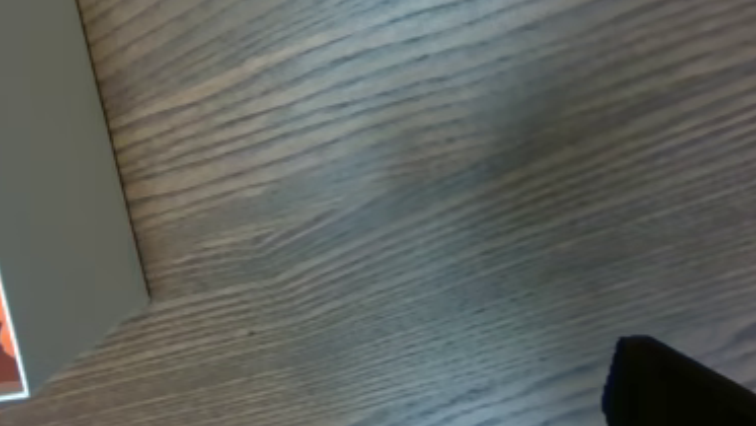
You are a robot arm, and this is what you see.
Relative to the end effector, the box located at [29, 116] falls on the left.
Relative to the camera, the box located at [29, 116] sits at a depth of 0.255 meters.
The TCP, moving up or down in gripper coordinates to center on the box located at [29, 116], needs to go 0.029 meters down.
